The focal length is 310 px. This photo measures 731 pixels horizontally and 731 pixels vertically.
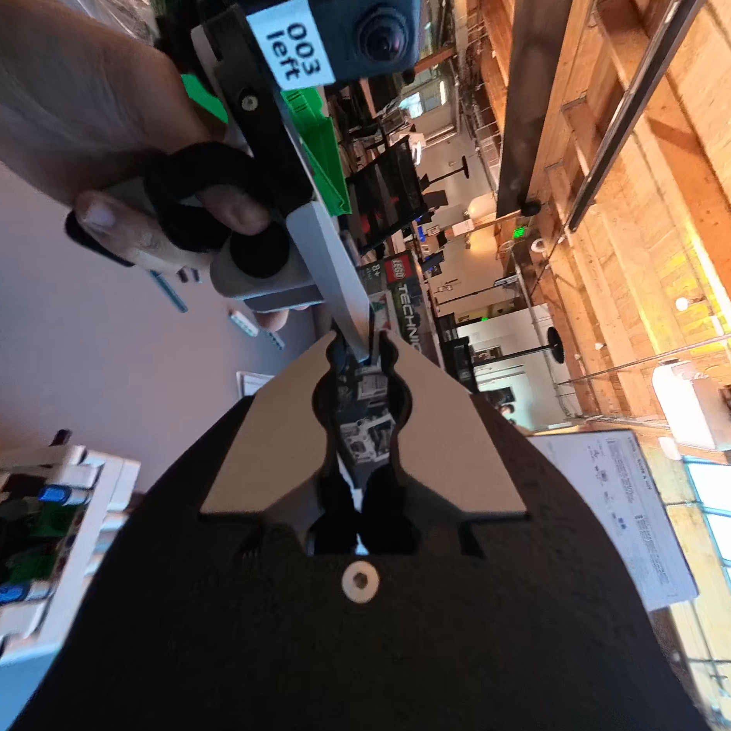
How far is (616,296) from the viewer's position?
4933 millimetres

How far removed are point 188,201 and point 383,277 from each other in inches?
16.24

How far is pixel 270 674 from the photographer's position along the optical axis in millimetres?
41

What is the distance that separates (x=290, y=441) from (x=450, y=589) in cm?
4.7

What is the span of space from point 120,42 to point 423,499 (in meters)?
0.181

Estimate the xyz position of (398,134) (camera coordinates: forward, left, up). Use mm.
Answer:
(4599, -483, 3396)

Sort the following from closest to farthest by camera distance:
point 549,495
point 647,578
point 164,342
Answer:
point 549,495
point 164,342
point 647,578

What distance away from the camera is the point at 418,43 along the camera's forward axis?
0.154m

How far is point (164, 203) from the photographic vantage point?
0.121 metres

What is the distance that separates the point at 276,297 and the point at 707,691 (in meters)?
7.744

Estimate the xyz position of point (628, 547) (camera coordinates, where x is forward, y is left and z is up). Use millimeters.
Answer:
(528, -444, -308)

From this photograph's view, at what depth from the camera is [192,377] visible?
0.905 feet

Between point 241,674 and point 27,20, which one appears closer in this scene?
point 241,674

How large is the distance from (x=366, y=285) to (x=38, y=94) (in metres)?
0.428

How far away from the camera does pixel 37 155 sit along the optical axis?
12.8 centimetres

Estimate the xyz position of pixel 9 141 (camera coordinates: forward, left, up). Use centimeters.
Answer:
(12.3, 14.0, 8.8)

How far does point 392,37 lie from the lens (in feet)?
0.491

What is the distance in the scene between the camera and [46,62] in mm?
109

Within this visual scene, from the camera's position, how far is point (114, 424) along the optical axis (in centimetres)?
20.8

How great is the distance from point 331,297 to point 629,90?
445.8 centimetres

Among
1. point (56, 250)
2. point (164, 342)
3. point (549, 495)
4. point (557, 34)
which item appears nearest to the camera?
point (549, 495)

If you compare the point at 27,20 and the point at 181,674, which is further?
the point at 27,20

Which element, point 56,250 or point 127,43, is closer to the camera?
point 127,43
